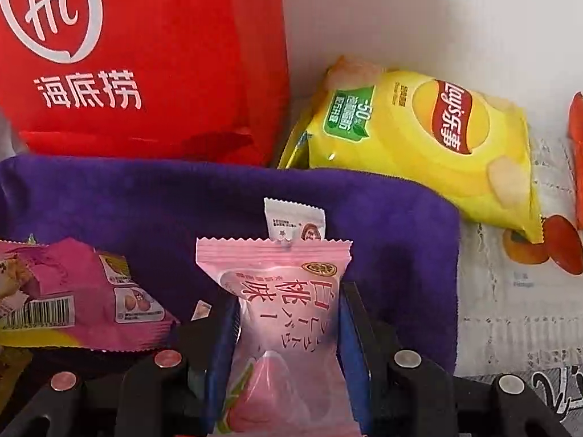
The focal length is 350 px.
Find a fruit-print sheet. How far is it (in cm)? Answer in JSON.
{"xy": [566, 306], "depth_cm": 17.8}
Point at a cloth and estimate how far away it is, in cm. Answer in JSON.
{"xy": [167, 203], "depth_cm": 22.4}
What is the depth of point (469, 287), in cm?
19.5
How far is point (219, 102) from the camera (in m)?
0.179
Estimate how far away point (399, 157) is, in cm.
20.9
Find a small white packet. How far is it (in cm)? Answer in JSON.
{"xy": [296, 220], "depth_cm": 18.8}
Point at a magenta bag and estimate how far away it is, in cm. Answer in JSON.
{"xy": [76, 294], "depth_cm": 13.5}
